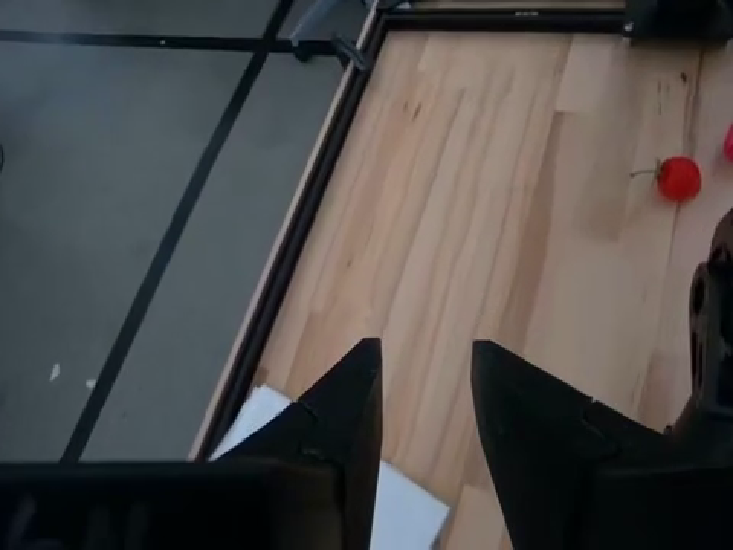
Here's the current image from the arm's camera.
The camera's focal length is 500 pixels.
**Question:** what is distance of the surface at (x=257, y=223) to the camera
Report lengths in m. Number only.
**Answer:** 1.712

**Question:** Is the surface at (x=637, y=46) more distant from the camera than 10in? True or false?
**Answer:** true

